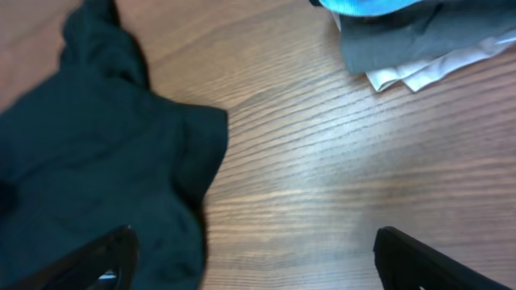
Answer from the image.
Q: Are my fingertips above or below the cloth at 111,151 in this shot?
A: below
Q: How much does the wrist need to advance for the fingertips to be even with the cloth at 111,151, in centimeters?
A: about 29 cm
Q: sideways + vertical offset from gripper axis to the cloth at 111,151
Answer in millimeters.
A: 228 mm to the left, 110 mm down
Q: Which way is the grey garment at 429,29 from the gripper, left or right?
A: right
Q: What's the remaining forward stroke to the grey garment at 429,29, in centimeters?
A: about 14 cm
